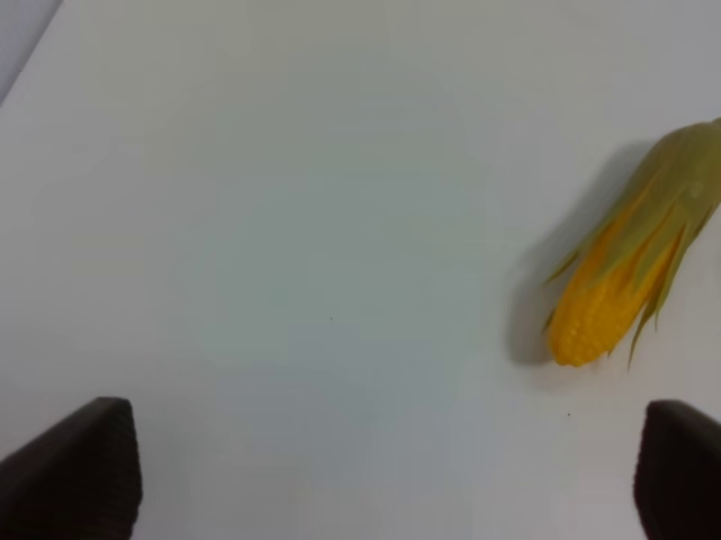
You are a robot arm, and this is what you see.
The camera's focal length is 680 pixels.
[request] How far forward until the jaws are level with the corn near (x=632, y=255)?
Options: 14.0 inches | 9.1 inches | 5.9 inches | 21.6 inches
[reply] 9.1 inches
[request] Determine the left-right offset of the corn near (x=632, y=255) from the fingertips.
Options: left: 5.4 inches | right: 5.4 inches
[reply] right: 5.4 inches
